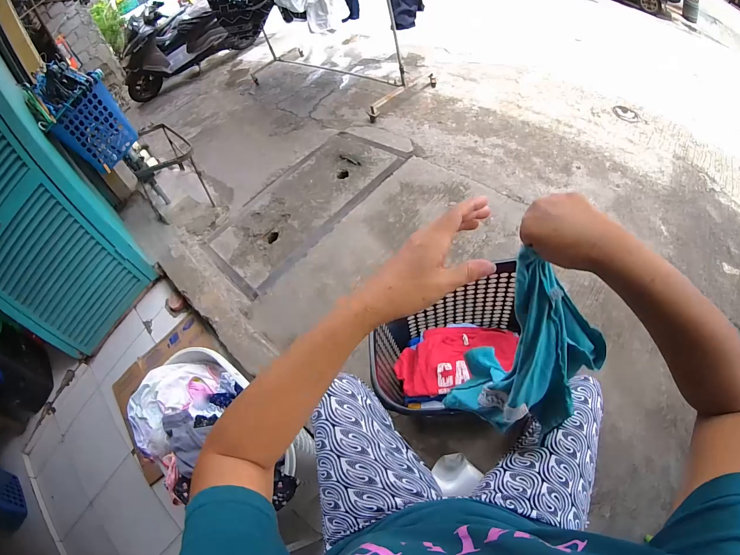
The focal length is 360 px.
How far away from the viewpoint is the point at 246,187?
68.90 inches

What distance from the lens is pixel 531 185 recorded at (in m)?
1.457

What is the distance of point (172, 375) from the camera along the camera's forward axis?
0.745 m

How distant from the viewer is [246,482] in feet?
0.829

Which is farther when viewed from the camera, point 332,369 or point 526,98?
point 526,98

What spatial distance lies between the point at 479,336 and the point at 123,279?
1448mm

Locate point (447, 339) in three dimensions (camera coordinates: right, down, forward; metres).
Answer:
(0.209, 0.167, 0.940)

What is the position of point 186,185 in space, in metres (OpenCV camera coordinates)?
(-1.057, -0.522, 1.828)

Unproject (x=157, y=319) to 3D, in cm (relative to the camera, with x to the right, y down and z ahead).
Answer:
(-92.5, 18.6, 135.7)

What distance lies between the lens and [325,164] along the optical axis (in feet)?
5.706

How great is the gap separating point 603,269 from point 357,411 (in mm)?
442

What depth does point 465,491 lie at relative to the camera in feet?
1.685

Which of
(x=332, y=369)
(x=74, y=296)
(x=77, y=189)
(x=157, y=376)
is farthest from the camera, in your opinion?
(x=74, y=296)

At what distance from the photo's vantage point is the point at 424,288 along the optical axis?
297mm

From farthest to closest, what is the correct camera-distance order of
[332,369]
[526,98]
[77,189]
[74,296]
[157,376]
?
[526,98] > [74,296] > [77,189] > [157,376] > [332,369]

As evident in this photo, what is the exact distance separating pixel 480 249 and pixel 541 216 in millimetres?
1064

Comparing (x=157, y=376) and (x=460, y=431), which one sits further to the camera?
(x=460, y=431)

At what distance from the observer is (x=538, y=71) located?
2005 millimetres

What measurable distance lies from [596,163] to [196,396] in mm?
1904

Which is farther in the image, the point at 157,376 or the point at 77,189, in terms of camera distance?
the point at 77,189

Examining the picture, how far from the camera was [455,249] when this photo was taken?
4.336 ft

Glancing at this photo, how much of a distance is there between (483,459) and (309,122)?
203.0 centimetres

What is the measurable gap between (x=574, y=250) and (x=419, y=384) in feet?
2.316
